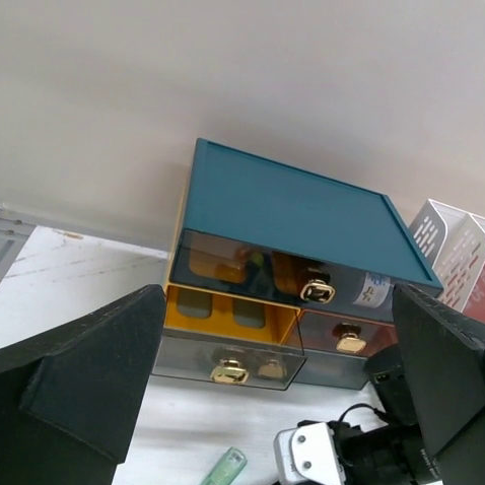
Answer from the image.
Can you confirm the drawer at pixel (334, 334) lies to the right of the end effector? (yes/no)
yes
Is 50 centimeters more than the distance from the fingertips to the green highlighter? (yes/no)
yes
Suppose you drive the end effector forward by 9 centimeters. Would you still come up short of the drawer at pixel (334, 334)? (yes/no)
yes
